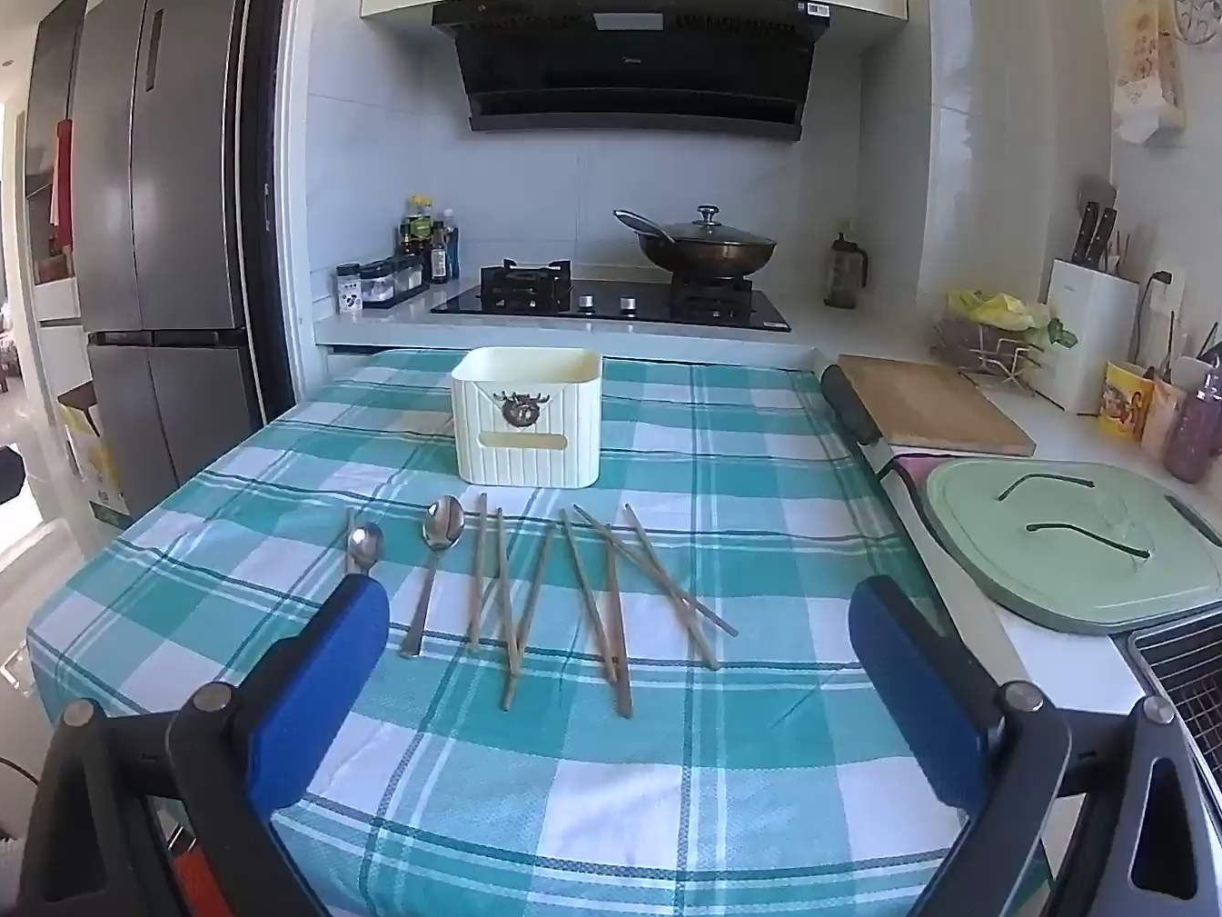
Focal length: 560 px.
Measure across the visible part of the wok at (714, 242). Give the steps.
Actual size ≈ 30.6 cm
Endpoints: (638, 242), (775, 242)
Size in the image = 775 − 638 = 137 px
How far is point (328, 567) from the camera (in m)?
0.462
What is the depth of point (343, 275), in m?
1.098
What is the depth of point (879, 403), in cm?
67.4
